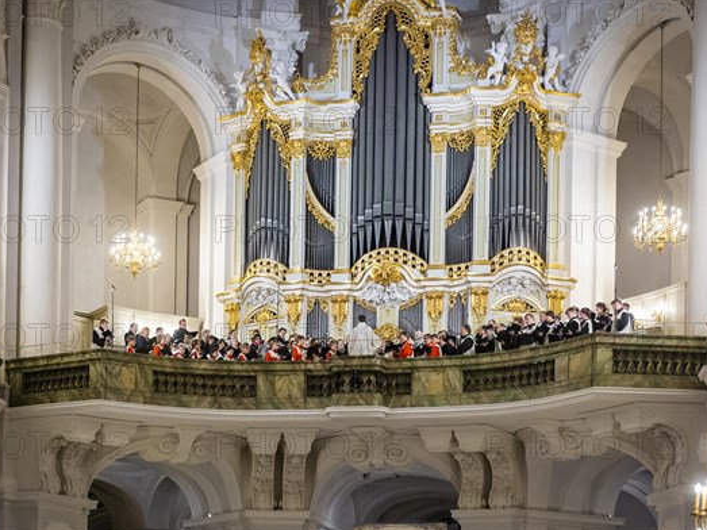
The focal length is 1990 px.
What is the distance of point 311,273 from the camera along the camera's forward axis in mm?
32373

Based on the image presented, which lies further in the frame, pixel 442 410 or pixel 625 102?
pixel 625 102

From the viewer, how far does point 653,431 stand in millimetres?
27433

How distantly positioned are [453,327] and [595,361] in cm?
488

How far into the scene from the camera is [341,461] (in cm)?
3123

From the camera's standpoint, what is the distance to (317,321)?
32.3 metres

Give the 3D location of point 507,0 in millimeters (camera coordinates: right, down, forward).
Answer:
(2558, -4387, 32980)

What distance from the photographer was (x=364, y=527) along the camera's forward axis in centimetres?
3300

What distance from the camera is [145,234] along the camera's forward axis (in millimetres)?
36270

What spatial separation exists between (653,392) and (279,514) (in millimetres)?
6980

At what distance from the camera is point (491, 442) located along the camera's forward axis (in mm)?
29802

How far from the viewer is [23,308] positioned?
99.5 feet

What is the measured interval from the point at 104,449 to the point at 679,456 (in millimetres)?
8682

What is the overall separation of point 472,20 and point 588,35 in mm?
2709

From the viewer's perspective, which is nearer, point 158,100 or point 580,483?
point 580,483

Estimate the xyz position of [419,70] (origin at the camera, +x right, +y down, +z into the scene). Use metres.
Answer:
(1.09, -3.18, 32.57)

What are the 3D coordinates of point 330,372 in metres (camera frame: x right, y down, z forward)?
(-0.34, 1.60, 29.58)

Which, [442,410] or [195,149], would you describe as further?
[195,149]

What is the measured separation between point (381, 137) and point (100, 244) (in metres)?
6.28

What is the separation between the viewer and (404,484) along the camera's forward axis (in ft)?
116

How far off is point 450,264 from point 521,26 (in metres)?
3.99
